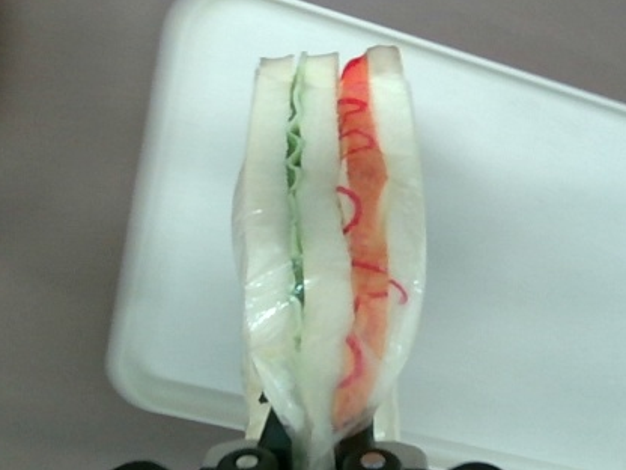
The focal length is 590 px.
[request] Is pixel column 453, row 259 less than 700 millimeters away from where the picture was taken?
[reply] yes
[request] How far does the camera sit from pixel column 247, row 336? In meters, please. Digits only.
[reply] 0.149
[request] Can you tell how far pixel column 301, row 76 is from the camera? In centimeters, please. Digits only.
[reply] 17.3
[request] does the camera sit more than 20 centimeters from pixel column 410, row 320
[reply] no
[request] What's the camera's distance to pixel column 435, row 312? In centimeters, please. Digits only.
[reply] 36.6
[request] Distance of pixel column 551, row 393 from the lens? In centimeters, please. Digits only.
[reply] 38.3
